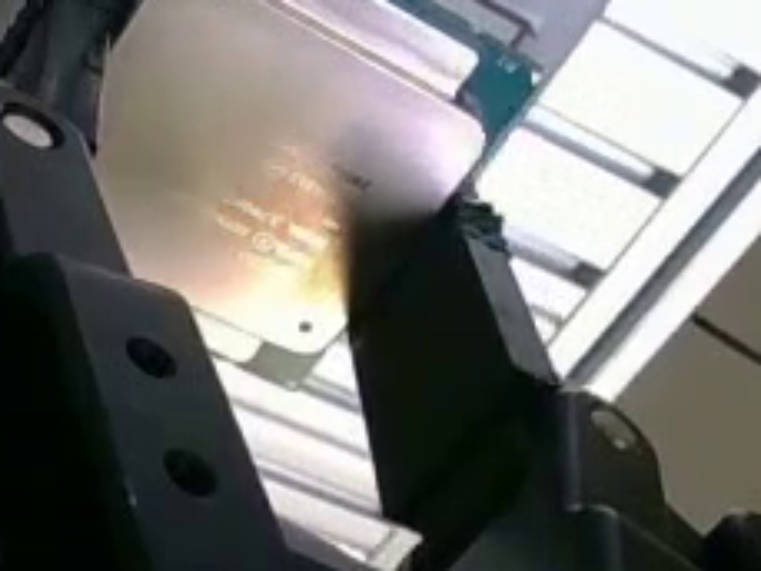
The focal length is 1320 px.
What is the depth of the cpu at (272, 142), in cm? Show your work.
True size ≈ 3.6 cm
Edge pixels: (100, 35), (387, 214)
Size in the image = sqrt((387 - 100)^2 + (214 - 35)^2) = 338 px
Distance = focal length * true size / size in the image = 1320 * 3.6 / 338 = 14.1 cm
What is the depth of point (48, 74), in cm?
13.1
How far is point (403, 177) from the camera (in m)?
0.141
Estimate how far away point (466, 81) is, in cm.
14.0
